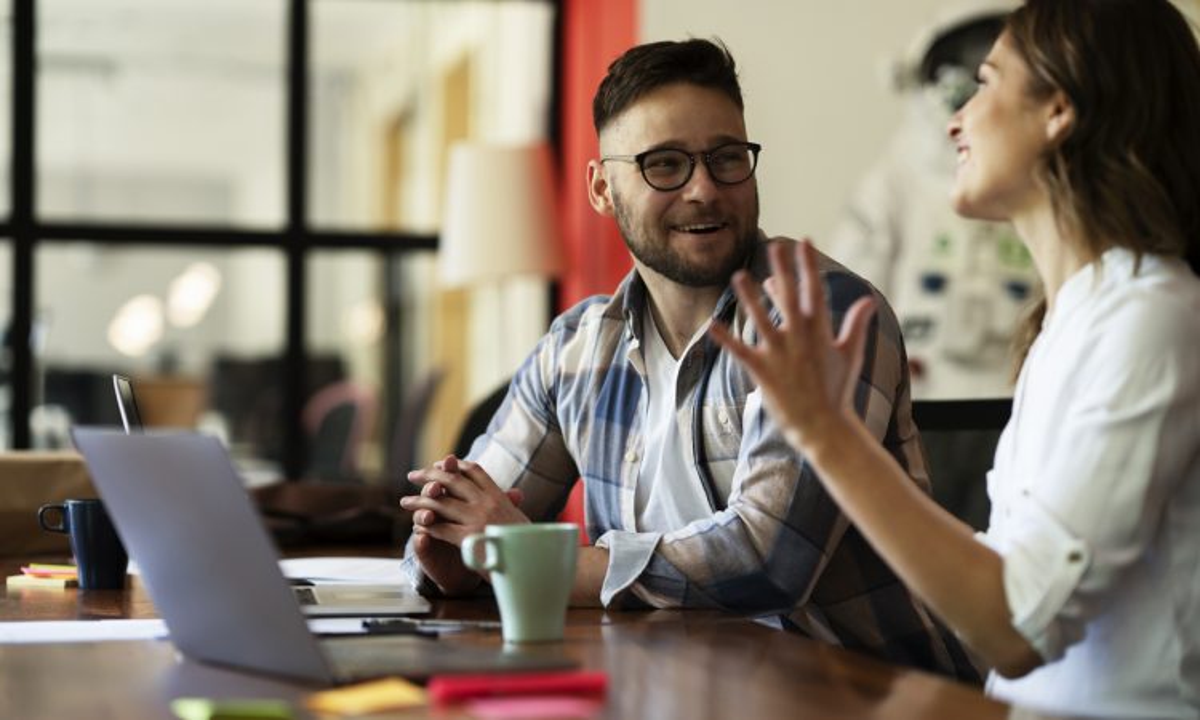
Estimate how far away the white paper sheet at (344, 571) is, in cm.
205.5
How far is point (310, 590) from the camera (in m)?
1.694
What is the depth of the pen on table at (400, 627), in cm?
147.1
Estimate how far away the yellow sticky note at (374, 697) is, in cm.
110.9
